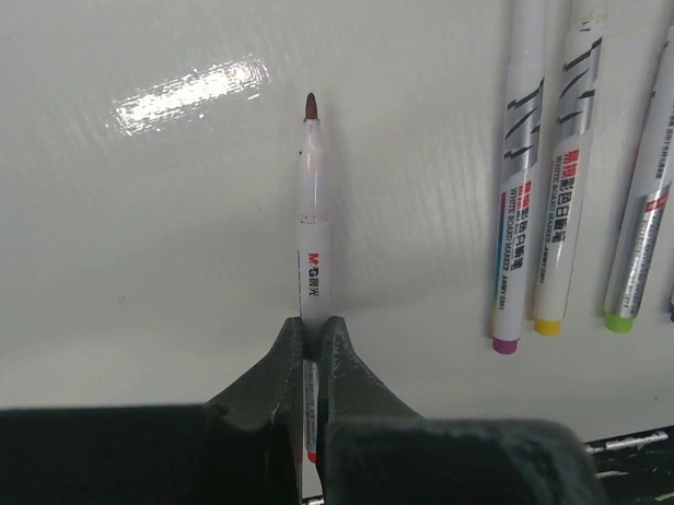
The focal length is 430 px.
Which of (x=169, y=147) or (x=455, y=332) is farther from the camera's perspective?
(x=455, y=332)

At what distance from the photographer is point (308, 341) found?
12.6 cm

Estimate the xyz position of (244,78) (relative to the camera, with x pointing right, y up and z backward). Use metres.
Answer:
(-0.027, 0.051, -0.124)

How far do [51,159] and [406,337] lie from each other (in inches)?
5.31

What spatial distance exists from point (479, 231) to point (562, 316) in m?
0.044

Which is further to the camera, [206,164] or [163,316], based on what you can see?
[163,316]

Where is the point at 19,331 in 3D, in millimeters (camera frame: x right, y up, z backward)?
(-122, -31, -163)

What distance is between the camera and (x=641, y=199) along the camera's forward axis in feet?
0.435

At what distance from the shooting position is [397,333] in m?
0.161

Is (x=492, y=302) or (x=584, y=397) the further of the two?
(x=584, y=397)

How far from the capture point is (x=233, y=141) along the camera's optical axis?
13.2 centimetres

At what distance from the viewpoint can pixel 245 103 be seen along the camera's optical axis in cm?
12.7

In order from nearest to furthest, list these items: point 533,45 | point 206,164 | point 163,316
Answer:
point 533,45
point 206,164
point 163,316

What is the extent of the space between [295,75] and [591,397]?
17.1cm

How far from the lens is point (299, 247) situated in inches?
5.02

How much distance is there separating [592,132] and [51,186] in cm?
16.9

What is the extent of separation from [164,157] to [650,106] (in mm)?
148

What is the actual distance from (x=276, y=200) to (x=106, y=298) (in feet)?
0.247

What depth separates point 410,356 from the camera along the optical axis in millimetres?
166

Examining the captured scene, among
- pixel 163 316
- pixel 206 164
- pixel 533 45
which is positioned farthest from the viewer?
pixel 163 316

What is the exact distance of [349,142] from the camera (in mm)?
131

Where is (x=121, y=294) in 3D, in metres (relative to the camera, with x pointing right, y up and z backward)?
(-0.079, -0.015, -0.155)

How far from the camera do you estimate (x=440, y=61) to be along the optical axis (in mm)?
121
